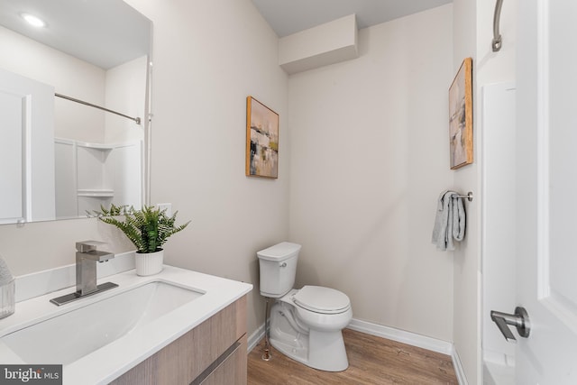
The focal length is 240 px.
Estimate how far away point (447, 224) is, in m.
1.52
